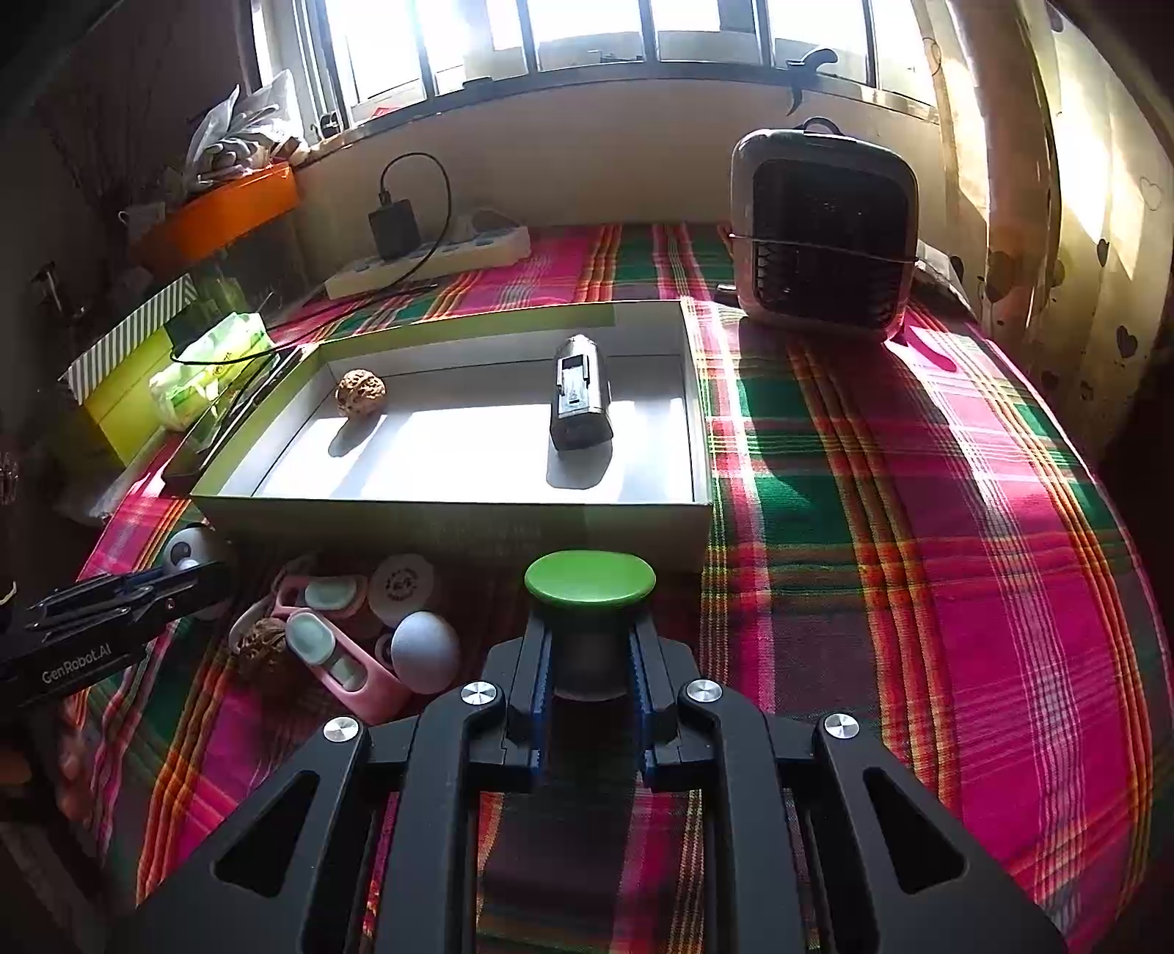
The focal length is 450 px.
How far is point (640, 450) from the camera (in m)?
0.196
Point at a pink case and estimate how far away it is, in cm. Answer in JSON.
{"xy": [381, 697], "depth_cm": 11.6}
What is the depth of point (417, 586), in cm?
14.1
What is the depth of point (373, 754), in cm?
6.4
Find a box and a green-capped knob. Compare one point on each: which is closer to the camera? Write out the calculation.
Box: at (458, 472), depth ~ 20.2 cm
Green-capped knob: at (569, 577), depth ~ 11.3 cm
Comparison: 11.3 < 20.2
Answer: green-capped knob
